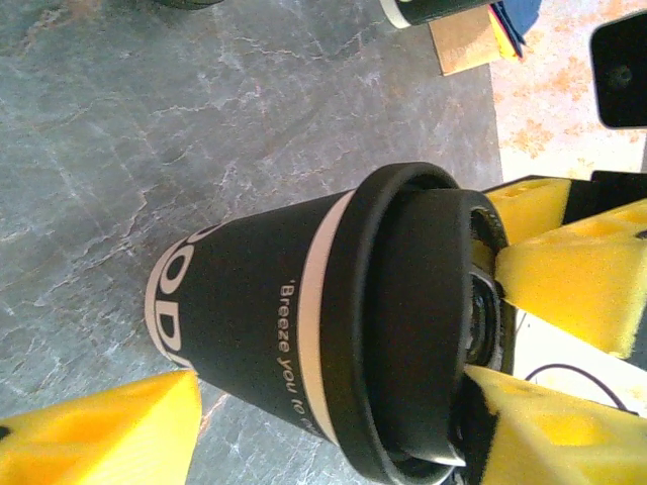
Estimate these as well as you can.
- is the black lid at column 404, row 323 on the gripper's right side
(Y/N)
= Y.
